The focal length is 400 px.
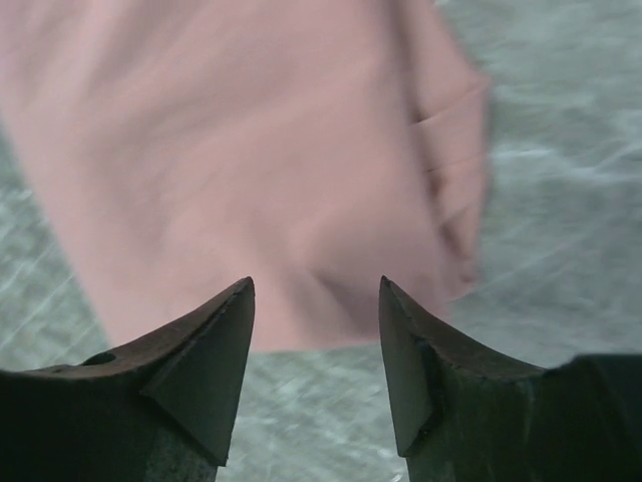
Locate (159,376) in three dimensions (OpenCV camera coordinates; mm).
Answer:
(-30, 24, 70)

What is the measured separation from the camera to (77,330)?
0.279 m

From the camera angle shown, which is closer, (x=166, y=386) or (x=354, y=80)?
(x=166, y=386)

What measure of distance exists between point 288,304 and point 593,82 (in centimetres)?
15.9

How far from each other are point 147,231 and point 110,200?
23 mm

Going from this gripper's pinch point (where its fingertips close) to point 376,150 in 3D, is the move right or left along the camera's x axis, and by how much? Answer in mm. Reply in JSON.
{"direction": "right", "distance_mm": 25}

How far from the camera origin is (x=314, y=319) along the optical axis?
188mm

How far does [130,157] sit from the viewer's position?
0.182 m

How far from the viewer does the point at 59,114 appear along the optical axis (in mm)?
180

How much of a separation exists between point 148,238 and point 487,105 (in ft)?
0.553

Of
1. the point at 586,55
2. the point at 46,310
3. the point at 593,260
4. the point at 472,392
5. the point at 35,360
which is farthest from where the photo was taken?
the point at 35,360

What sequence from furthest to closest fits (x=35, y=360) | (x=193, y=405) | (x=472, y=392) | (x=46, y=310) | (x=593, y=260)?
(x=35, y=360) > (x=46, y=310) > (x=593, y=260) > (x=193, y=405) > (x=472, y=392)

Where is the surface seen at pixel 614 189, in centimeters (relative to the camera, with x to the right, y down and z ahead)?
(12.1, -2.1, 16.5)

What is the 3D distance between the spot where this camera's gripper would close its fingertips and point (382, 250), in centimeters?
4.0

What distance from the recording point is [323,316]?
0.187 m

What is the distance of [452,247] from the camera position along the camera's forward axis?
18.3 centimetres

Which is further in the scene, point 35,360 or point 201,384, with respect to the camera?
point 35,360

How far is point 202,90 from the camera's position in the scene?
168mm

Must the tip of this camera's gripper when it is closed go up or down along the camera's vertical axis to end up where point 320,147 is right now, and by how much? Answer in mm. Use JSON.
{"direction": "up", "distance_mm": 57}

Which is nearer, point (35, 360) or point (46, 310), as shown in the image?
point (46, 310)

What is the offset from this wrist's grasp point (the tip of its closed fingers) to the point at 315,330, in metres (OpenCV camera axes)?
(-0.001, 0.025, 0.040)

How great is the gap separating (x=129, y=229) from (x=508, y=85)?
18.5 cm

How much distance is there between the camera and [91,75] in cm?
17.2

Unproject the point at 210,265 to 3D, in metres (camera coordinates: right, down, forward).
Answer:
(-0.058, 0.013, 0.193)

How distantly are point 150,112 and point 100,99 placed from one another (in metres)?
0.024

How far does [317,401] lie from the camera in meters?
0.241

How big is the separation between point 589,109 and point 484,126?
40 millimetres
